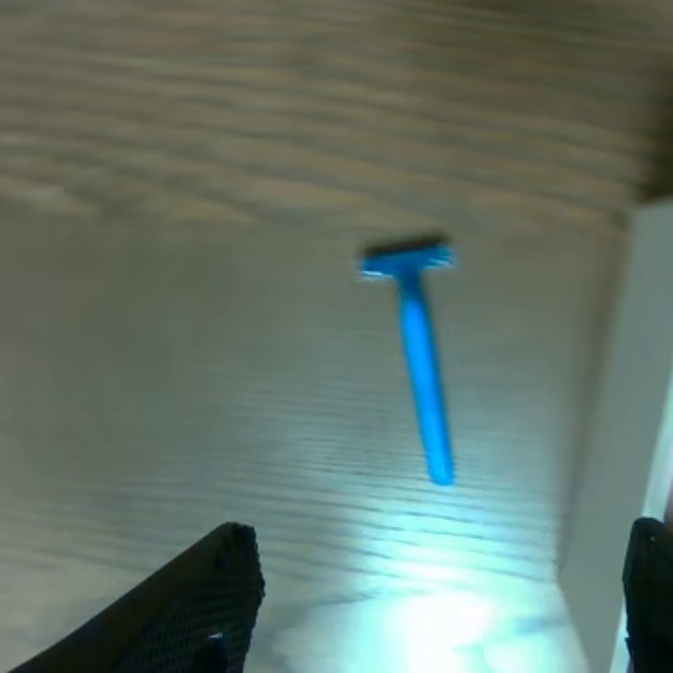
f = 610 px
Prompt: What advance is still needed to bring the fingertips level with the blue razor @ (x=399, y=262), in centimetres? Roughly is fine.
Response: 20 centimetres ahead.

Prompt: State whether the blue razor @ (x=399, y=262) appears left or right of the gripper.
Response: From what I can see, left.

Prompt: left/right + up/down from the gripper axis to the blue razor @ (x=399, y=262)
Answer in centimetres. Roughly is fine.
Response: Shift 1 centimetre to the left and 2 centimetres down.

